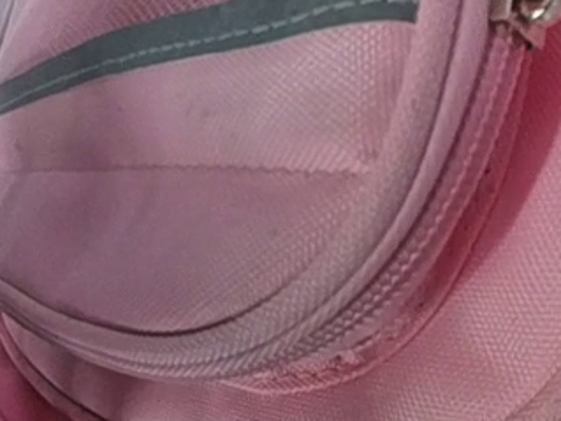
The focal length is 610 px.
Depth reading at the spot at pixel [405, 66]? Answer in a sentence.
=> The depth at the spot at pixel [405, 66] is 68 millimetres.
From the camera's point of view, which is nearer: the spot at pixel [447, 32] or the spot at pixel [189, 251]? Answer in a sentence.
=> Depth-wise, of the spot at pixel [447, 32] and the spot at pixel [189, 251], the nearer is the spot at pixel [447, 32].
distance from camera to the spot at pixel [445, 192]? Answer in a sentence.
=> The depth at the spot at pixel [445, 192] is 68 millimetres.
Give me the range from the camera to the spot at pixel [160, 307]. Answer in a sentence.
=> Judging by eye, the spot at pixel [160, 307] is 94 millimetres from the camera.
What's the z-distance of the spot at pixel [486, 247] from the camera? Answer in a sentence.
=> Looking through the camera, the spot at pixel [486, 247] is about 74 millimetres away.
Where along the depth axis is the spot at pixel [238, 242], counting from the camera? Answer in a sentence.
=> The spot at pixel [238, 242] is at a depth of 85 millimetres.
